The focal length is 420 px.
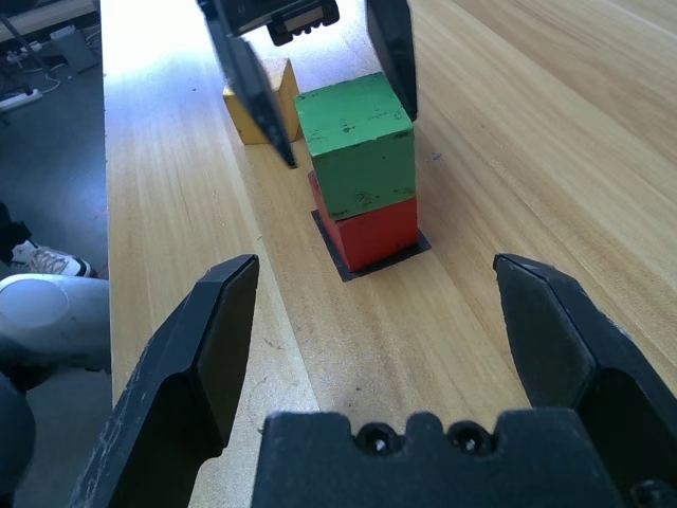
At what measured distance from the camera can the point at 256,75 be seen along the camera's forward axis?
16.9 cm

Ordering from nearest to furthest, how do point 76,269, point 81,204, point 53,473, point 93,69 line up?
point 53,473 → point 76,269 → point 81,204 → point 93,69

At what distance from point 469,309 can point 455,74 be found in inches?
7.37

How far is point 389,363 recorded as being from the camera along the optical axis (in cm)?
18.1

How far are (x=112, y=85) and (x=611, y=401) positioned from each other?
1.354ft

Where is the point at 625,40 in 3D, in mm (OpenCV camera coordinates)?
(205, -144, 285)

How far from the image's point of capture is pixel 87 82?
209.4cm

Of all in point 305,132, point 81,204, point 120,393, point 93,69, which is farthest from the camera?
point 93,69

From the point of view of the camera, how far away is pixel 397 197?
0.591ft

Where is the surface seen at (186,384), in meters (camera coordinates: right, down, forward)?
(-0.028, 0.026, 0.080)

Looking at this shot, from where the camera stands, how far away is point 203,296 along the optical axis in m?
0.099

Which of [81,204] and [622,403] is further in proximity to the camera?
[81,204]

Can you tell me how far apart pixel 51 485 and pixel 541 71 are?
45.65 inches

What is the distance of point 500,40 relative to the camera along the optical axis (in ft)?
1.020

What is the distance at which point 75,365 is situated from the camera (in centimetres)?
42.3

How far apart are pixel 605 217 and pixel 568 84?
11.4 cm

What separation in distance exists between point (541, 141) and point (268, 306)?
185 millimetres

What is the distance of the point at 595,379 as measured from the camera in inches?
3.00

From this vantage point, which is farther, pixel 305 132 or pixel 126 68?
pixel 126 68

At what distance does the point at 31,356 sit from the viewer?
386 millimetres

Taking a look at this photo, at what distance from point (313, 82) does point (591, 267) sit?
0.231 metres

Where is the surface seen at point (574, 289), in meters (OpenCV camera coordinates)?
(0.056, 0.009, 0.094)

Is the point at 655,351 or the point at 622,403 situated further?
the point at 655,351
